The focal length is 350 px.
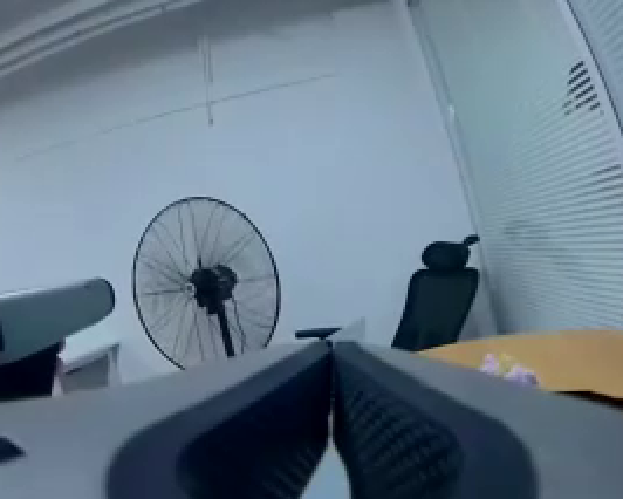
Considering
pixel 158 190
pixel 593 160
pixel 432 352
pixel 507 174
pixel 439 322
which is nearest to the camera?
pixel 593 160

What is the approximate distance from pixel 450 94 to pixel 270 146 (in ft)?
3.487

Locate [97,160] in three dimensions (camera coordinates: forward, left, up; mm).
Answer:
(2104, 1426, 528)

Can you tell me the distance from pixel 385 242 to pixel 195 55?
173.2cm

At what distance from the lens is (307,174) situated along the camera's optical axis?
197.0 centimetres

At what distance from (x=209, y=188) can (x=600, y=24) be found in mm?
1973

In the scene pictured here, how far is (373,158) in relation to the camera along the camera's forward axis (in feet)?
6.266

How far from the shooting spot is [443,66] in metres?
1.540

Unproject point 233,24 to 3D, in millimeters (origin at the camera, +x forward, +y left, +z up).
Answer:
(2050, 568, 1495)

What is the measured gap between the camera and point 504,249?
1422 mm

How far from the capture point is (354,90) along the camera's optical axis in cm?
193.6

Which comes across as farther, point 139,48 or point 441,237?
point 139,48

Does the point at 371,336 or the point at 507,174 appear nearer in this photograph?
the point at 507,174

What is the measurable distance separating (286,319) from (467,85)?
59.93 inches

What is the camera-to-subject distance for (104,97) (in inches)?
83.16

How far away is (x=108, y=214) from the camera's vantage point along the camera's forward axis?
2093mm

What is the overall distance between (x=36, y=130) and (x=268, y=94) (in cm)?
178.0

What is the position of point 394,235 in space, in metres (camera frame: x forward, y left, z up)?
(1.888, -0.450, 0.068)

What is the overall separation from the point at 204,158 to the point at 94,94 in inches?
40.14

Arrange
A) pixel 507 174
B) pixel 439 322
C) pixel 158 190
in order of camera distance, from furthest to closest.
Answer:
pixel 158 190
pixel 439 322
pixel 507 174

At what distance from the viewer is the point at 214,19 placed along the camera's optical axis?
206.0 centimetres

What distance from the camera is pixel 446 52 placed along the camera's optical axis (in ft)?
4.777

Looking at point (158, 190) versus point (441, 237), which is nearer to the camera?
point (441, 237)
